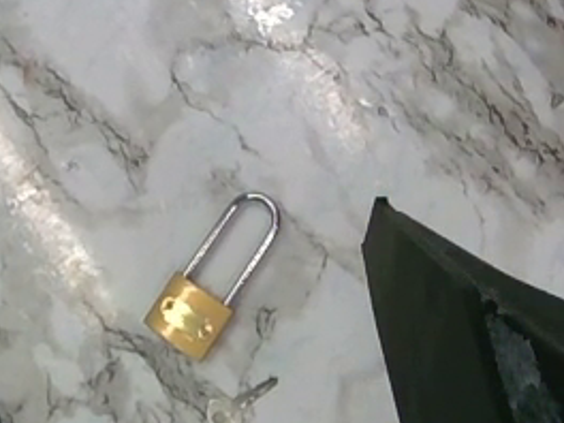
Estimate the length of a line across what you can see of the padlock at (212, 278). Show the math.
Real span ≈ 7.4 cm
Opposite edges: (171, 342), (268, 196)
Span in the image = √((268 - 171)² + (342 - 196)²) = 175 px
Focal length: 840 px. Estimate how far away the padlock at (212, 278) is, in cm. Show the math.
Depth = focal length · real span / span in the image = 840 · 7.4 / 175 = 35.5 cm
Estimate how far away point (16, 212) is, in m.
0.38
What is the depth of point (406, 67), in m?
0.36
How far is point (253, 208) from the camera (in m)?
0.36
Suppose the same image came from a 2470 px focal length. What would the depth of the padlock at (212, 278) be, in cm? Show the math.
Depth = focal length · real span / span in the image = 2470 · 7.4 / 175 = 104.4 cm
